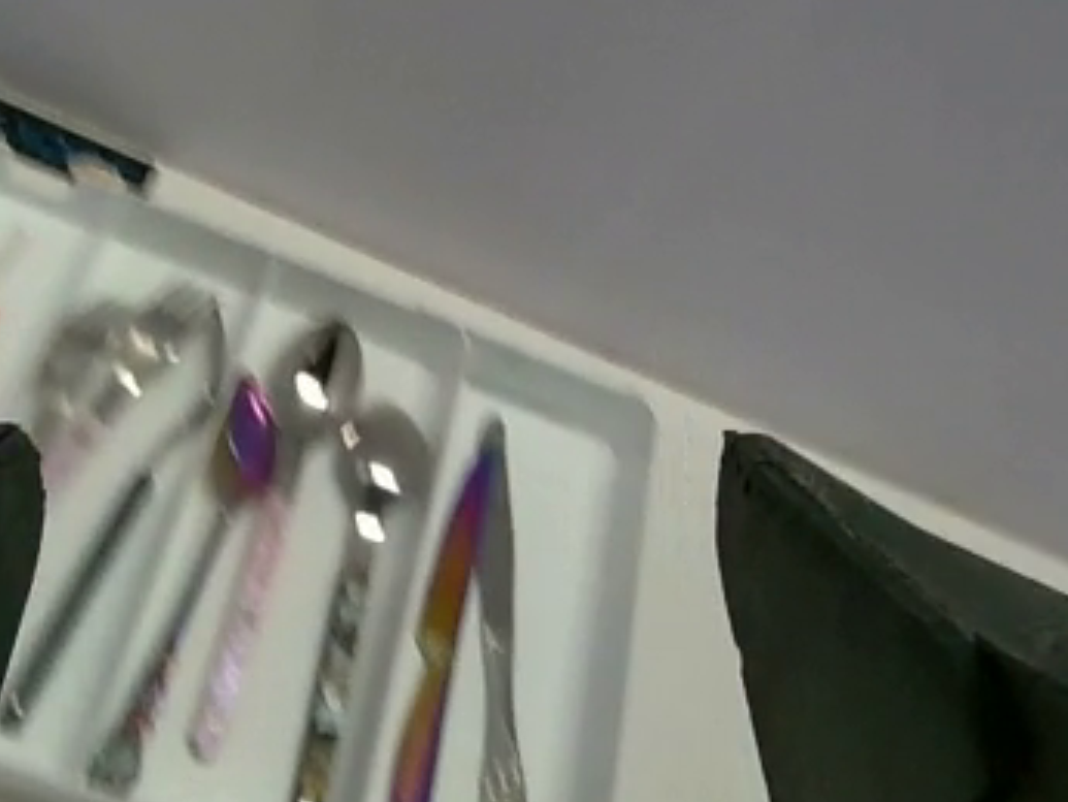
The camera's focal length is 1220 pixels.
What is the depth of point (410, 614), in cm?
53.9
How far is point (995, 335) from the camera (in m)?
0.61
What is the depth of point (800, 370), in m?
0.66
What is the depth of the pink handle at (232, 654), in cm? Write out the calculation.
Real size ≈ 11.9 cm
Opposite edges: (201, 756), (283, 490)
Size in pixels = √((283 - 201)² + (756 - 490)²) = 278 px
Distance = focal length · real size / size in pixels = 1220 · 11.9 / 278 = 52.2 cm
